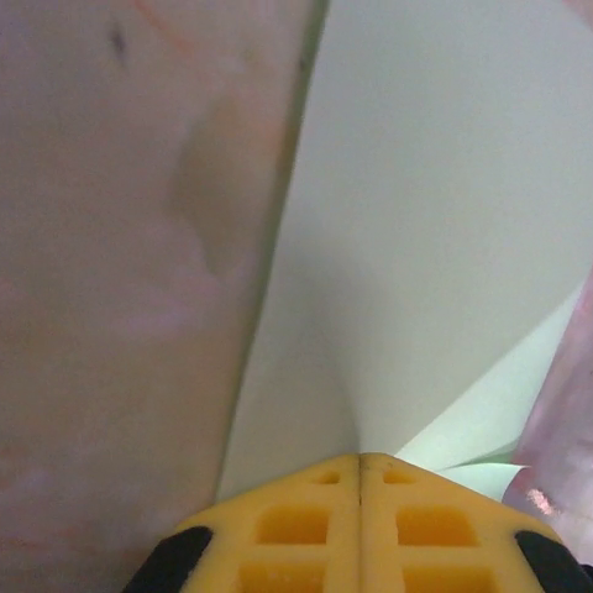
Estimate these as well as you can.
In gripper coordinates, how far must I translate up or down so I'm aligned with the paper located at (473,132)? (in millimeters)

Up: 55 mm.

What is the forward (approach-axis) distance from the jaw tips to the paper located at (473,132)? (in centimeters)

About 2.8 cm.

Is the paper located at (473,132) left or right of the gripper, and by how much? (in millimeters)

Right: 21 mm.

